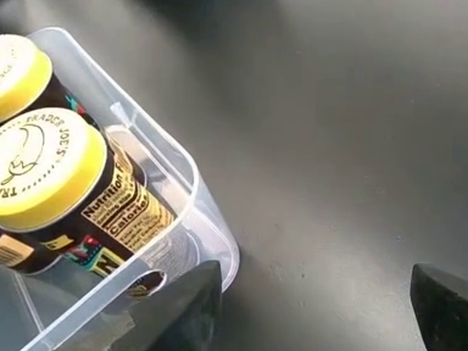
Looking at the image, how far left or right of the fingertips is the yellow-lidded jar located at (53, 179)? Tell me briefly.
9.1 cm to the left, approximately.
How far does the arm still need to advance before the fingertips are even with the yellow-lidded jar located at (53, 179)? Tell me briefly.
3.6 cm in the pointing direction.
What's the camera depth reading for the lid located at (39, 160)? Tell me briefly.
It's 14.1 cm away.
In the wrist camera's image, what's the vertical gap between the yellow-lidded jar located at (53, 179) and the gripper's pointing direction? Tell me briefly.
The yellow-lidded jar located at (53, 179) is 1.8 cm up.
To line the hand up with the lid located at (39, 160), how far left or right, and how far up or down? Tell me briefly.
Approximately 9.8 cm to the left and 2.3 cm up.
